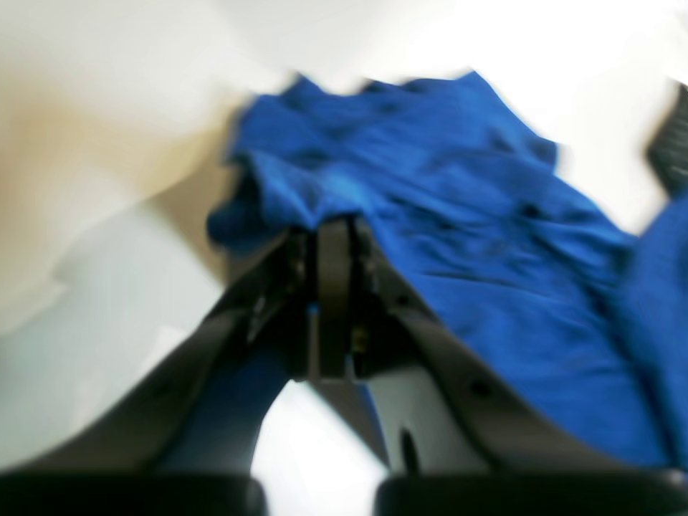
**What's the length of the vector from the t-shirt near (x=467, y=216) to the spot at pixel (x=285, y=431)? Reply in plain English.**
distance from the t-shirt near (x=467, y=216) to the spot at pixel (x=285, y=431) is roughly 189mm

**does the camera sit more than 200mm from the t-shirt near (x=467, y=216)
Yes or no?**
Yes.

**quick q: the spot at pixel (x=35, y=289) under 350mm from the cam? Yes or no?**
Yes.

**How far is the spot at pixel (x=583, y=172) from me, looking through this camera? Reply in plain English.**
The camera is separated from the spot at pixel (x=583, y=172) by 371mm.

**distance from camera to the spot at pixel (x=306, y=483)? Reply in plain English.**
The spot at pixel (x=306, y=483) lies at roughly 208mm from the camera.

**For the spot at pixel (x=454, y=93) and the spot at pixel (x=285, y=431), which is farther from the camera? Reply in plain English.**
Out of the spot at pixel (x=454, y=93) and the spot at pixel (x=285, y=431), the one further from the camera is the spot at pixel (x=454, y=93).

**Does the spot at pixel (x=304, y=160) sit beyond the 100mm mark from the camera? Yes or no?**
Yes.

